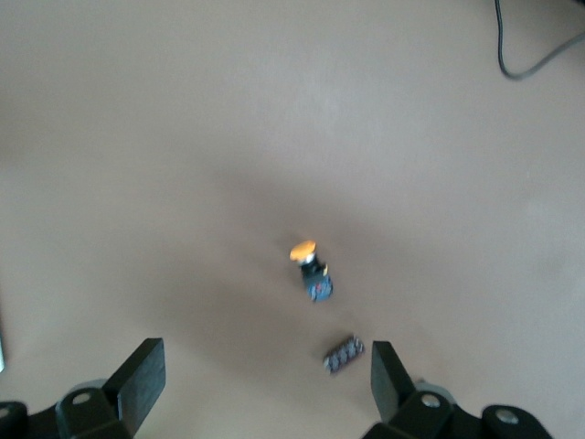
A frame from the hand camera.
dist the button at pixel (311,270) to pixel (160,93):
32.8cm
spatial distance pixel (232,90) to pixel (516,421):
47.9cm
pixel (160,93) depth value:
49.6cm
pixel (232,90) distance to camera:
48.6cm
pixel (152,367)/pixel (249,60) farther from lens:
pixel (249,60)
